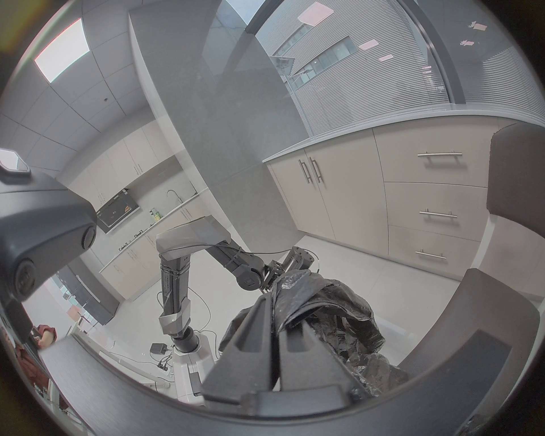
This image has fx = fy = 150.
The range from the camera to the spot at (301, 127) is 1216 millimetres.
The range from the camera to the spot at (286, 108) is 1108 millimetres.
The range from the camera to the spot at (329, 272) is 931 millimetres.
The range from the camera to the spot at (345, 170) is 624 millimetres.
The range from the camera to the spot at (157, 280) is 2021 millimetres.
